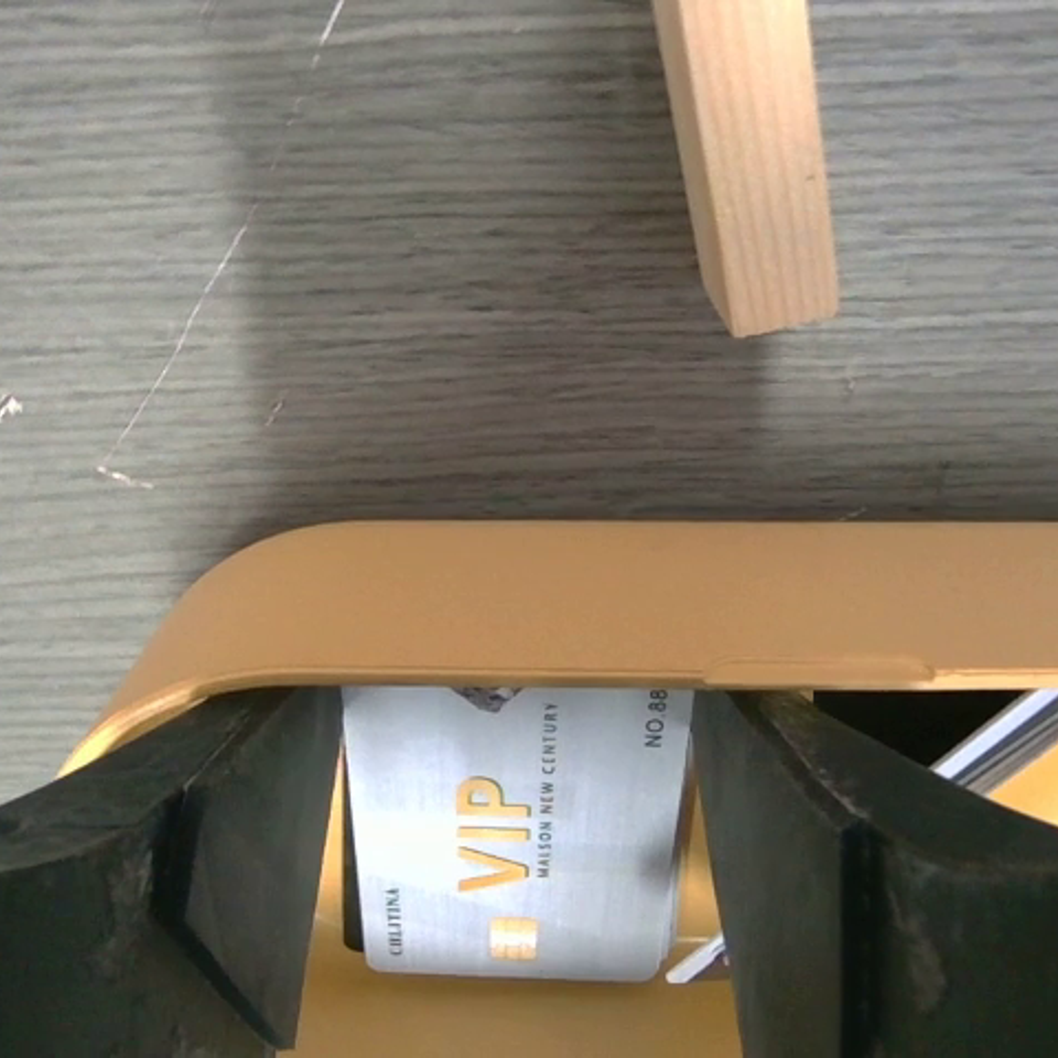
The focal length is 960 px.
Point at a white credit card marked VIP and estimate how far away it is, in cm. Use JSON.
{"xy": [512, 799], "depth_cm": 15.5}
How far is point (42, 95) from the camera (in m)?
0.115
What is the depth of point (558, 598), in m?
0.120
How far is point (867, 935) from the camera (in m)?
0.071
